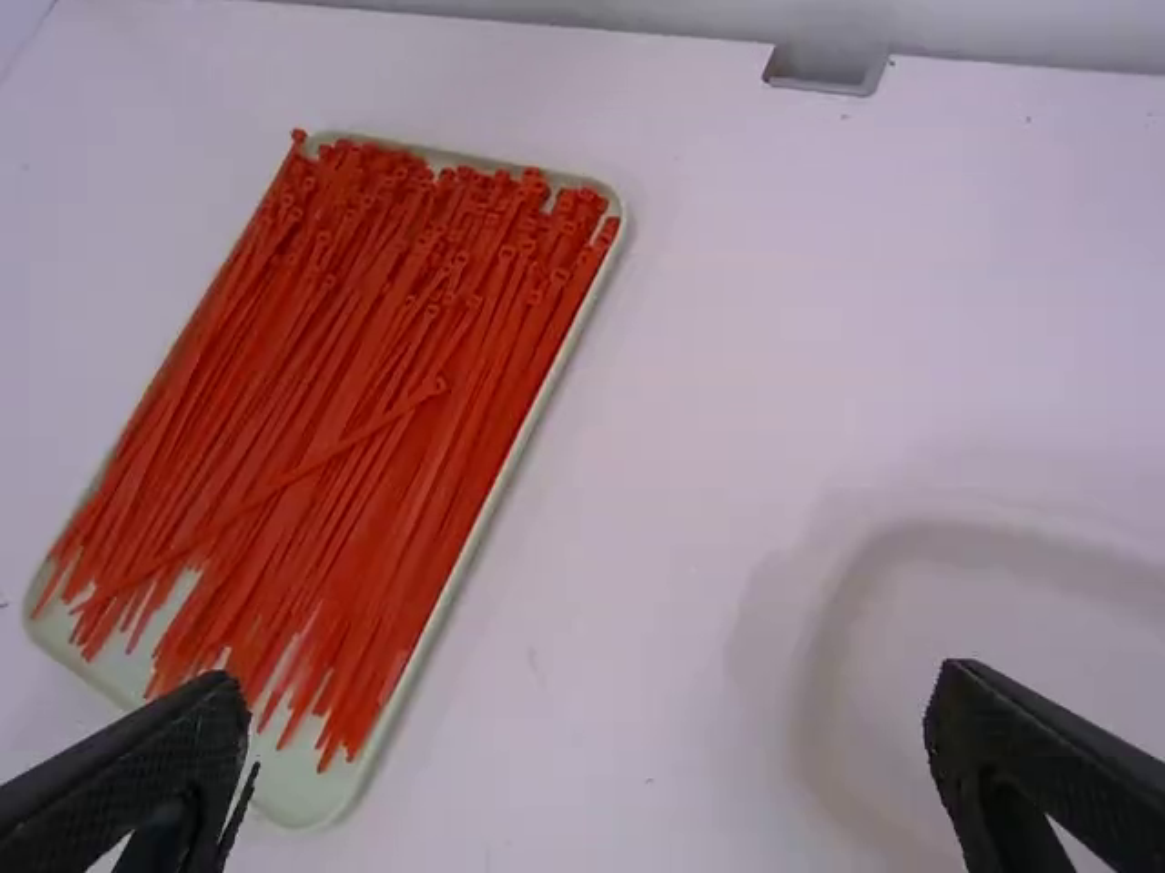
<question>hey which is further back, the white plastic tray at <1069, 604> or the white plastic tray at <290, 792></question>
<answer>the white plastic tray at <290, 792></answer>
